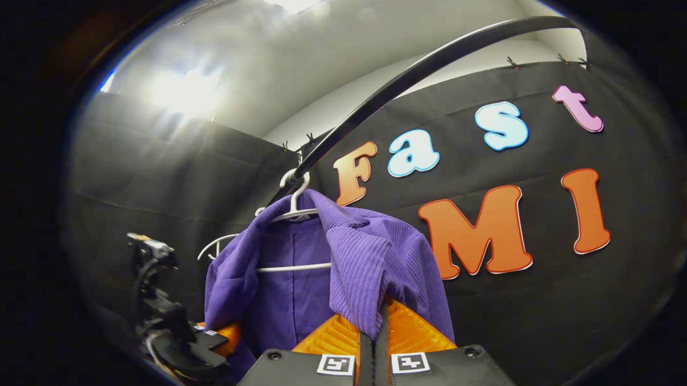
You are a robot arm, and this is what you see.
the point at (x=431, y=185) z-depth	28.9 inches
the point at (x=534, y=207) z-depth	17.6 inches
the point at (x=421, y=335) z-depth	3.0 inches
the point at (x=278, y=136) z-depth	96.6 inches
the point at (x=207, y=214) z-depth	38.1 inches
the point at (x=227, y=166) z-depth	44.2 inches
